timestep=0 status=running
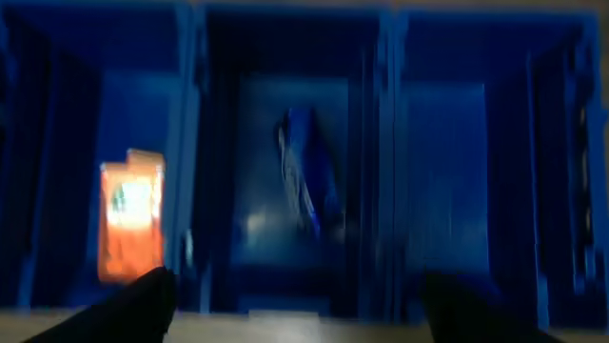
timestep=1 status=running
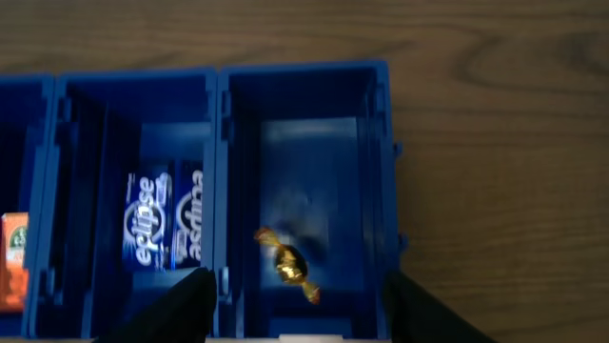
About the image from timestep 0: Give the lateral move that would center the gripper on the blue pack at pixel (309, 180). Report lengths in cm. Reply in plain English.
Taken left-right from the claw, the blue pack at pixel (309, 180) is located 0.2 cm to the right.
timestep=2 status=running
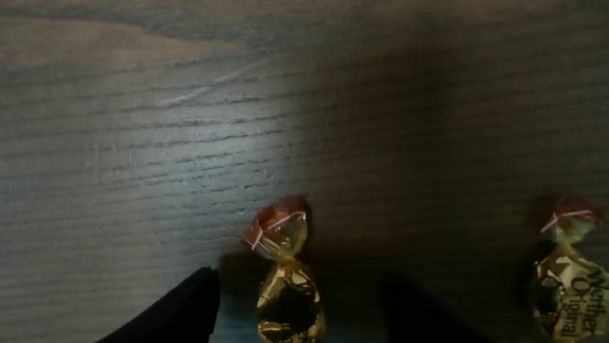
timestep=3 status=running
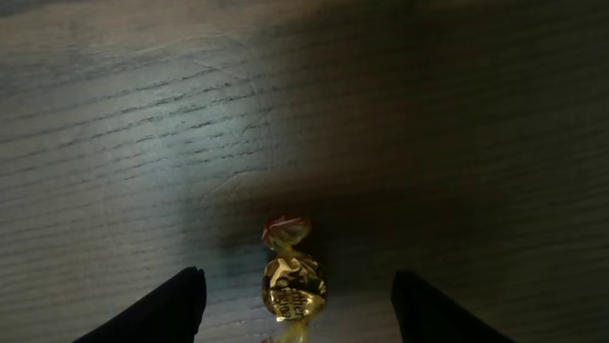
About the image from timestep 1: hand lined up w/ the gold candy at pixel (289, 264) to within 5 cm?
no
